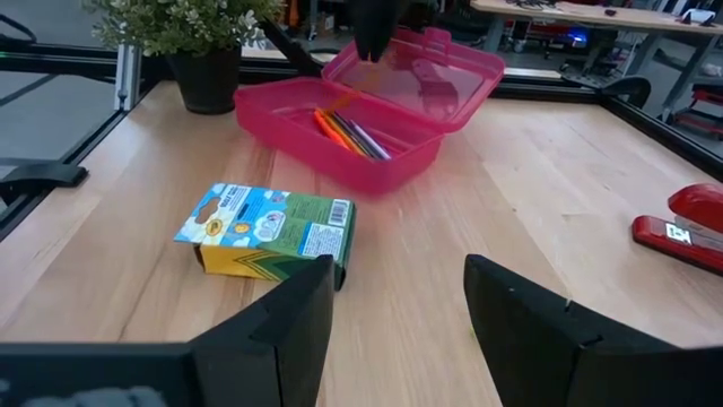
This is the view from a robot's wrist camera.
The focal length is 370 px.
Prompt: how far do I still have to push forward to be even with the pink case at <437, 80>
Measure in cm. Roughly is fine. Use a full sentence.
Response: Moving straight along its axis, the tool tip reaches the level of the pink case at <437, 80> after 39 centimeters.

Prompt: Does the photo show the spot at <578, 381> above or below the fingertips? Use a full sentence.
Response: In the photo, the spot at <578, 381> is below the fingertips.

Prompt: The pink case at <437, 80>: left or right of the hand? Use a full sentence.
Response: The pink case at <437, 80> lies to the gripper's right.

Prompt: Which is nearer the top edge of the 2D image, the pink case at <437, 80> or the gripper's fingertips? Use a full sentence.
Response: The pink case at <437, 80> is nearer the top of the 2D image than the gripper's fingertips.

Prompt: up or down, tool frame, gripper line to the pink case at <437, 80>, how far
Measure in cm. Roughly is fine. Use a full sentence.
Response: To line the gripper up with the pink case at <437, 80> in its own frame, it must move 4 centimeters up.

